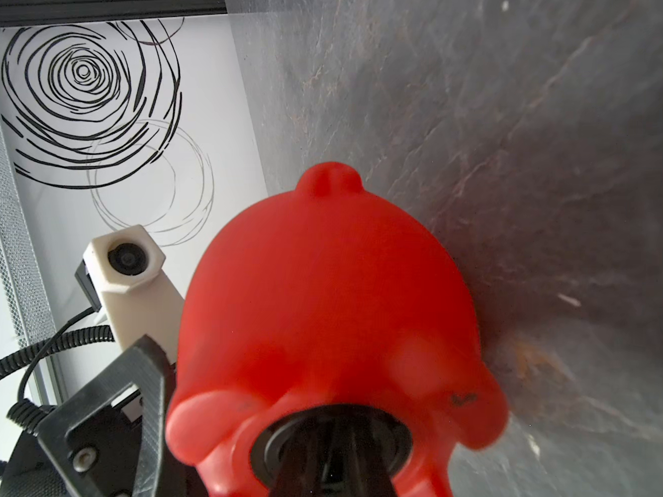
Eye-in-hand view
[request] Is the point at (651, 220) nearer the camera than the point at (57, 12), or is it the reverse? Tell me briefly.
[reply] The point at (651, 220) is the nearer one.
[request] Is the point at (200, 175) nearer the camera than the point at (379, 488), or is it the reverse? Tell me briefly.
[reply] The point at (379, 488) is the nearer one.
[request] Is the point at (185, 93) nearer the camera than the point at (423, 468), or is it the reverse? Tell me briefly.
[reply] The point at (423, 468) is the nearer one.
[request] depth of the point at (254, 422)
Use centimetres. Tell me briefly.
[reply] The camera is 7.9 cm from the point at (254, 422).
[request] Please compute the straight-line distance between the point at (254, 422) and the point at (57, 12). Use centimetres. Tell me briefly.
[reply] 70.5 cm
